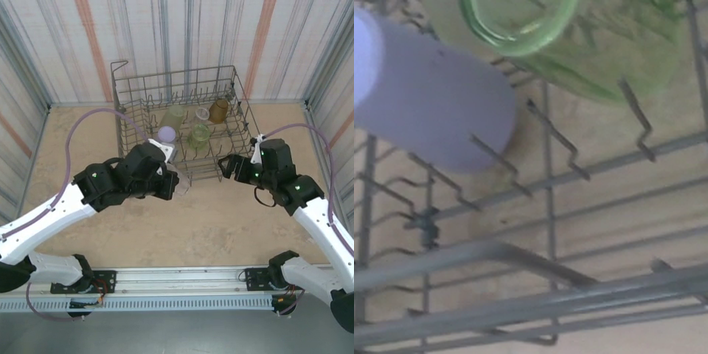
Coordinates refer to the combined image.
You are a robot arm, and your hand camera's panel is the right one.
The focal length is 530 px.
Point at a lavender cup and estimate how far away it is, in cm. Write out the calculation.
Position in the image: (411, 89)
Endpoints: (384, 139), (436, 39)
Apparent size = sqrt((436 - 384)^2 + (139 - 39)^2) = 113 px
Real size ≈ 7.0 cm
Depth = focal length * real size / apparent size = 530 * 7.0 / 113 = 32.8 cm
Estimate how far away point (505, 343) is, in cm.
38.1
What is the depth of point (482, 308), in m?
0.200
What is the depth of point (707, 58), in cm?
35.0
